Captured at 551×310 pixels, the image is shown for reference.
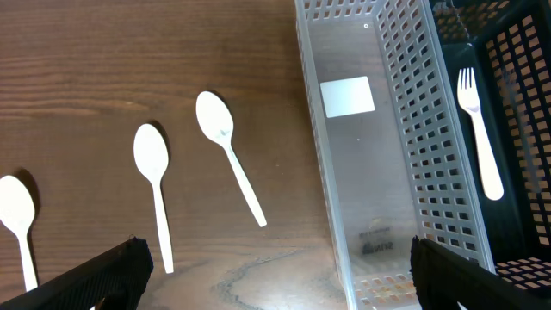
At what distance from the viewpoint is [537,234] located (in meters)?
0.31

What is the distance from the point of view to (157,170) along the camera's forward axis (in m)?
0.32

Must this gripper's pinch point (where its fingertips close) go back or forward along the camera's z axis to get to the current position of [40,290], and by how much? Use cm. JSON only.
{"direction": "back", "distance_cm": 3.5}

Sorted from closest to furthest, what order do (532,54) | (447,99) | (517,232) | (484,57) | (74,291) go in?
(74,291), (447,99), (532,54), (517,232), (484,57)

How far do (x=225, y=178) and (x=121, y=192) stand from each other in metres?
0.12

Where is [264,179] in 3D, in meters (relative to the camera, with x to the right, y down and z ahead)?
(-0.015, 0.028, 0.329)

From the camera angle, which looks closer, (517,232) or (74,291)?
(74,291)

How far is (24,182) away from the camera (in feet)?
1.05

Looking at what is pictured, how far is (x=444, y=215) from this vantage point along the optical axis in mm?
278

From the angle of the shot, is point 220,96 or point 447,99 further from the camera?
point 220,96

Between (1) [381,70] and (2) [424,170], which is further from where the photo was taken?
(1) [381,70]

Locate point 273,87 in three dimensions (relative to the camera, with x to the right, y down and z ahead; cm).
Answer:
(-0.5, -8.4, 34.5)

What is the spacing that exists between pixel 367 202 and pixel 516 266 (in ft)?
0.54

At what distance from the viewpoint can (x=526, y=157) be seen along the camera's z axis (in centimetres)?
30.8

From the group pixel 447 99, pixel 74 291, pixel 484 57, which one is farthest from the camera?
pixel 484 57

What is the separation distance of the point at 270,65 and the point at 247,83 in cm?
3.7

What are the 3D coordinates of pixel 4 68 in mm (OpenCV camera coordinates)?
(-332, -106, 338)

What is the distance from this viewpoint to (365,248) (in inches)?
12.61

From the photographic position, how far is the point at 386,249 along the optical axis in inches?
12.63

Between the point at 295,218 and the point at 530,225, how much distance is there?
0.867 ft

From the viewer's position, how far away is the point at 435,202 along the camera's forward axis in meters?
0.29

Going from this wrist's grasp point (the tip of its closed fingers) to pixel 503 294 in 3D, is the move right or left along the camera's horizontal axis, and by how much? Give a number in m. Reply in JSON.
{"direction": "right", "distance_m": 0.049}

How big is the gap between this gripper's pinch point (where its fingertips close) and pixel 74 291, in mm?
56

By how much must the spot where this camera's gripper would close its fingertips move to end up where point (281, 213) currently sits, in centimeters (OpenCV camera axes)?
(0.6, 3.4, 22.9)

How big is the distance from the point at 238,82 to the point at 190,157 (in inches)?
4.24

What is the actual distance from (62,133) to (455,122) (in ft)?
1.39

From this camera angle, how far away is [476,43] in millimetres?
344
